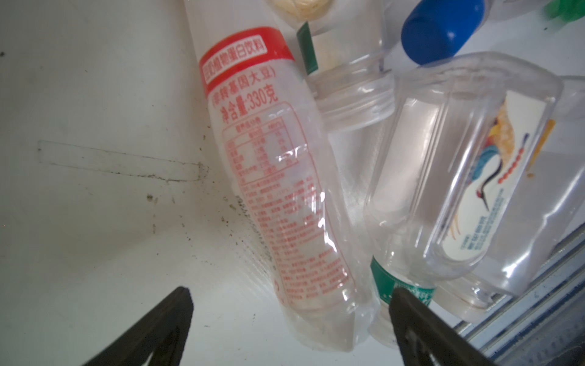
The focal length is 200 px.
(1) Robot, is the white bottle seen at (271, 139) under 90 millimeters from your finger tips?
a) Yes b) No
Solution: a)
